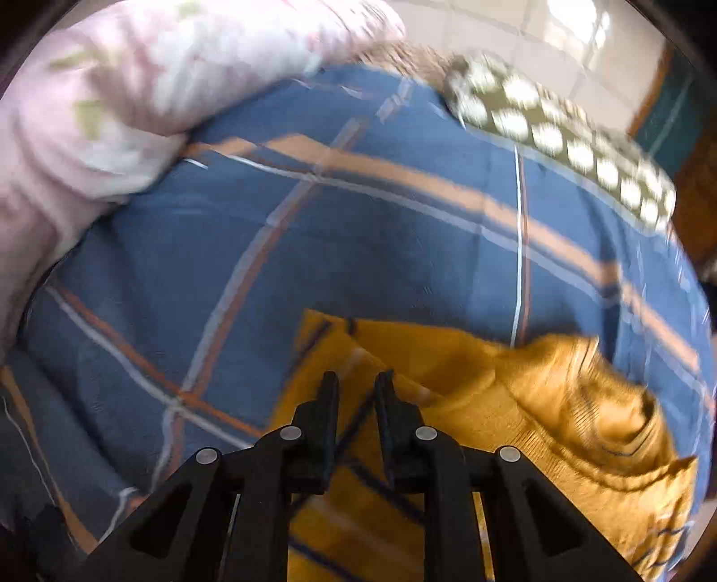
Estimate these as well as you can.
From where this photo was taken, how far away is the sweater at pixel (x=516, y=430)?
~11.1 centimeters
From where this photo was taken, how far away is the spot at (x=193, y=432)?
~12.1 centimeters
From where this photo was taken, how far away is the spot at (x=368, y=281)?
~17.3 centimeters
From where this photo was taken, how far away is the spot at (x=409, y=277)?
~17.7 centimeters
From where this photo was taken, how far away is the spot at (x=241, y=320)?
~15.6 centimeters
From where this photo was taken, how far away is the spot at (x=388, y=434)?
~8.0 centimeters
What's the camera depth reading for the spot at (x=504, y=418)?
~11.4 centimeters
